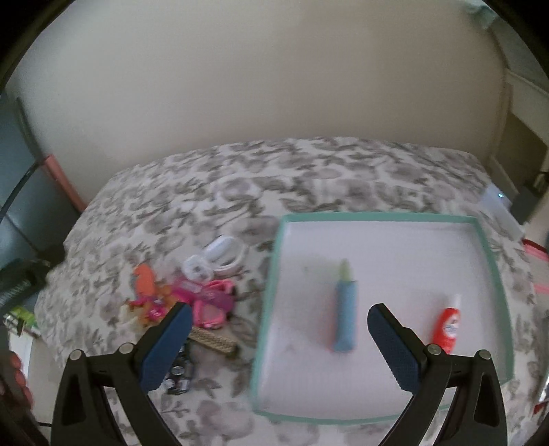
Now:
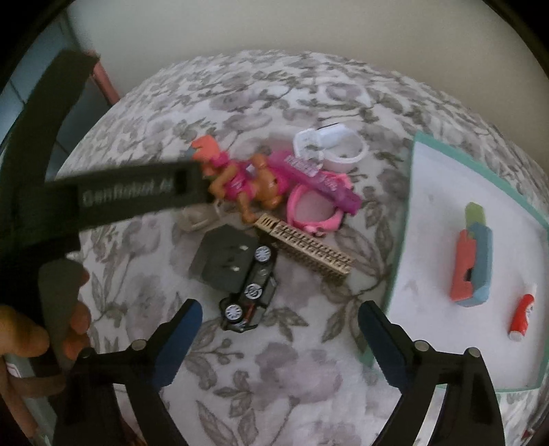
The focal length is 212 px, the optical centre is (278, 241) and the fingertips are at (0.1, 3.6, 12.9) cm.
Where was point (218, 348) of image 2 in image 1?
[175, 407]
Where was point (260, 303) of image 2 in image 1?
[184, 376]
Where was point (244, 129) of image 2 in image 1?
[168, 250]
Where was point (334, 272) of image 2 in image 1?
[224, 352]
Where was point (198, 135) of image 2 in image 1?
[139, 259]
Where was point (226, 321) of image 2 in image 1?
[167, 389]
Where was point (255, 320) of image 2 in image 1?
[183, 387]
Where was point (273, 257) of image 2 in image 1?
[186, 349]
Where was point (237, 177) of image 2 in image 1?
[153, 308]
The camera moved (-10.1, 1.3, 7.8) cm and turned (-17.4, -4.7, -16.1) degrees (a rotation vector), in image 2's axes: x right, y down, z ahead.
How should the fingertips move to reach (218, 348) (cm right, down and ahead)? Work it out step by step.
In image 1: (175, 407)
Lens distortion: too large to triangulate
Depth by eye ~ 14.8 cm
Right of the camera ~ -4.7 cm
Down from the camera ~ 8.5 cm
Offset = (right, down, depth) - fingertips = (-4.7, 8.5, 14.8) - (0.1, 3.6, 12.9) = (-4.8, 4.9, 1.9) cm
Is that point where the fingertips would close? no
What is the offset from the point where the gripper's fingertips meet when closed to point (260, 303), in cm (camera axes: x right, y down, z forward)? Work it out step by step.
In image 1: (184, 376)
Lens distortion: too large to triangulate
Depth by eye ~ 13.7 cm
Right of the camera = (x - centre x) * depth / focal length = (260 - 278) * 13.7 / 212 = -1.2 cm
Down from the camera = (y - centre y) * depth / focal length = (303 - 241) * 13.7 / 212 = 4.0 cm
Offset = (right, down, depth) - fingertips = (-1.2, 4.0, 13.7) - (0.1, 3.6, 12.9) = (-1.3, 0.4, 0.8) cm
Is that point where the fingertips would close? maybe
